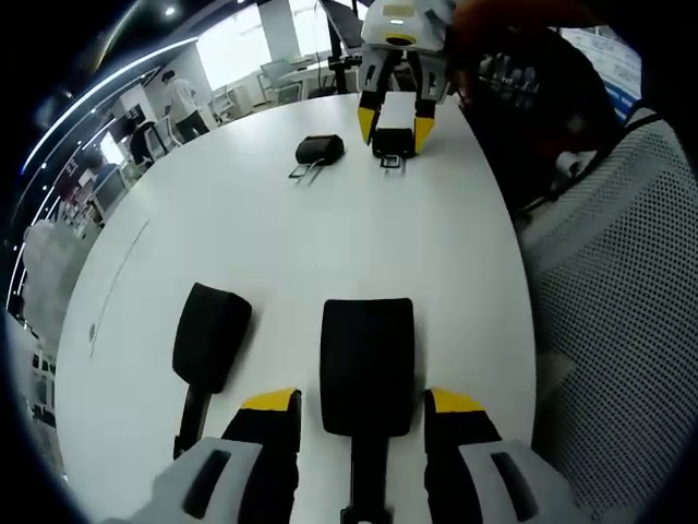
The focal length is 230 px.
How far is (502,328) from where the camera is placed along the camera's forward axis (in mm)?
132

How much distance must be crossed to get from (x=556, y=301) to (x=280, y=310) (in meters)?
0.212

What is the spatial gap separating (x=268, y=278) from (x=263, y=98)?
452.8 centimetres

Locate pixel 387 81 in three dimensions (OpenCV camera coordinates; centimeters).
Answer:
(3.2, -22.5, 19.2)

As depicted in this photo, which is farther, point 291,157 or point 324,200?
point 291,157

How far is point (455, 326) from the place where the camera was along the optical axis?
138mm

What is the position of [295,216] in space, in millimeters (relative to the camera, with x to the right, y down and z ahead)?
(-61, -58, 206)

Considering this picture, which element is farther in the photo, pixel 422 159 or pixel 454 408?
pixel 422 159

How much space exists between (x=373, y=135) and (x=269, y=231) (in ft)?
0.538

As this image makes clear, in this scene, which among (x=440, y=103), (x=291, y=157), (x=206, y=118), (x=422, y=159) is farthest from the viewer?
(x=206, y=118)

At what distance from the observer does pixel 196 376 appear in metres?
0.116

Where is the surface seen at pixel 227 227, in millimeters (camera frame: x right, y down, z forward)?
(-143, -54, 216)

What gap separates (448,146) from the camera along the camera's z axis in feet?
0.808

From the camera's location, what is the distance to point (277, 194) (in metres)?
0.229

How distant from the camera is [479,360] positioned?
0.125m

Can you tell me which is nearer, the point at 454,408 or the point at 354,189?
the point at 454,408

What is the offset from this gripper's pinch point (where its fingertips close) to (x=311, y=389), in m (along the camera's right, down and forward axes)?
(-0.034, 0.010, 0.014)

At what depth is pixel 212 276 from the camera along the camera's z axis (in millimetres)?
184

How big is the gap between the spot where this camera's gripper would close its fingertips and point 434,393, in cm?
3.8

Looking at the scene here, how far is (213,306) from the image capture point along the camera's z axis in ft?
0.435

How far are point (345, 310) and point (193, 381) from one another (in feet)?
0.387

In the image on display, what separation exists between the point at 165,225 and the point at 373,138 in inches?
12.70

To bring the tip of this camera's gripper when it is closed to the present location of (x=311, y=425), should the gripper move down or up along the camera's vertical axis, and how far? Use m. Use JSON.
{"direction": "down", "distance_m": 0.030}

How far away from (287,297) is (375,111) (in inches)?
8.58

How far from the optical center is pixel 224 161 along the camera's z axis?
1.045ft

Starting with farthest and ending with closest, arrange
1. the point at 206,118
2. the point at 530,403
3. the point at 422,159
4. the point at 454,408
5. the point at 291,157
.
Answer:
the point at 206,118, the point at 291,157, the point at 422,159, the point at 530,403, the point at 454,408

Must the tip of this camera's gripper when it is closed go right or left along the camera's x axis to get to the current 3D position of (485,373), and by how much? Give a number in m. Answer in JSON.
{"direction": "right", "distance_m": 0.075}
